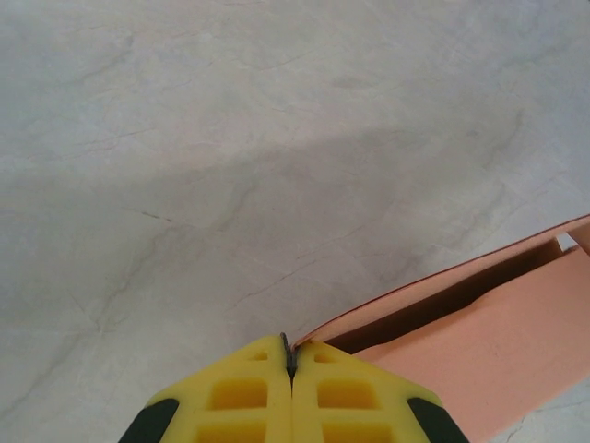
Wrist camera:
Looking from the camera, how much further away is the spot at pixel (343, 77) than the paper box at (479, 342)? Answer: 17.2 centimetres
What distance separates the spot at pixel (303, 153) from the camera? Answer: 26.3 centimetres
what depth is the spot at pixel (79, 425) at Answer: 17.2 centimetres
At what distance from the camera does the spot at pixel (252, 113) appear? Answer: 26.4 centimetres
Please estimate how far the paper box at (479, 342) lies from the spot at pixel (343, 77). Answer: 23.8 centimetres
Judge whether the spot at pixel (159, 136) lies more than 10 centimetres away from the camera. (Y/N) Answer: Y
How far from the camera would you say the spot at pixel (456, 214) is? Answer: 28.0 centimetres
Give me the range from the camera to the spot at pixel (97, 181). Answer: 21.6 centimetres
